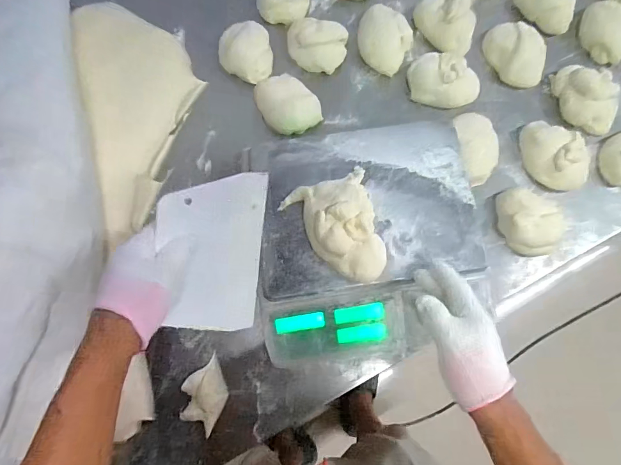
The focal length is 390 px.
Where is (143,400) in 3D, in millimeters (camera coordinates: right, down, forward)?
(-249, 251, 581)

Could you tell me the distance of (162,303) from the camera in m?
0.382

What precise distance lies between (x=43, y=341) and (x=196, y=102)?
45.4 centimetres

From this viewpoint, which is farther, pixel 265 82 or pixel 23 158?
pixel 265 82

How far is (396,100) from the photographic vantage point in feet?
2.300

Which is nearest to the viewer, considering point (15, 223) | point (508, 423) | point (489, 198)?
point (508, 423)

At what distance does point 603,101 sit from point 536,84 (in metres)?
0.108

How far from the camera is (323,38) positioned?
718 mm

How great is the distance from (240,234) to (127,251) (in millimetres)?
122

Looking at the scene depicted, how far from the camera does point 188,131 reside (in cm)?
70.9

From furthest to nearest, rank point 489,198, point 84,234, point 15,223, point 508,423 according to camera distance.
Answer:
point 489,198 → point 84,234 → point 15,223 → point 508,423

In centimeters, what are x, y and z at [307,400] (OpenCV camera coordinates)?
(-0.3, 25.6, 58.9)

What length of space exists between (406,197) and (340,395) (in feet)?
1.052

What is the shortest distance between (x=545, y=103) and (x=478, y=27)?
0.210 meters

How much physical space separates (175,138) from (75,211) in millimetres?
220

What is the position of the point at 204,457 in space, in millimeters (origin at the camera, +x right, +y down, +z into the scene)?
(-151, 323, 556)

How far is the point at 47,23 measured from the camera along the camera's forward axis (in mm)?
604

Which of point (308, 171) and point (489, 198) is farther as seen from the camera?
point (489, 198)

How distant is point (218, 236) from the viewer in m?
0.427

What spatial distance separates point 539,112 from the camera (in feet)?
2.263

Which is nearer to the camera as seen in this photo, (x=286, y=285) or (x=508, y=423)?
(x=508, y=423)

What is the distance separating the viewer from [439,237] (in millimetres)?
523

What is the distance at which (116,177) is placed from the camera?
0.625 meters
